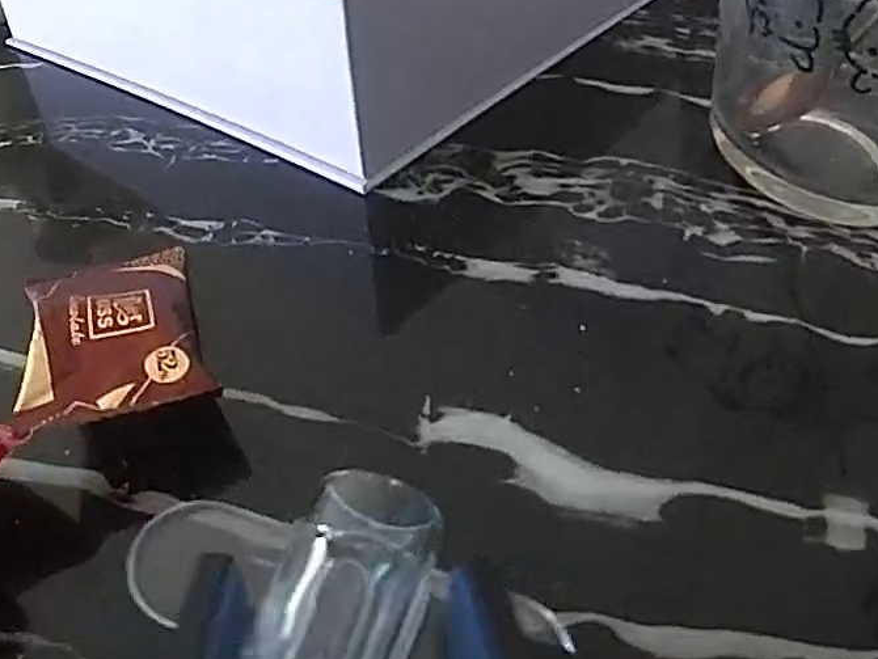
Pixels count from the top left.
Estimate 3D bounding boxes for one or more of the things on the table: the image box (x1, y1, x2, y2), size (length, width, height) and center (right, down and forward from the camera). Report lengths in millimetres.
- brown snack packet: [10, 248, 219, 435], [48, 41, 16], [-72, 4, 168] mm

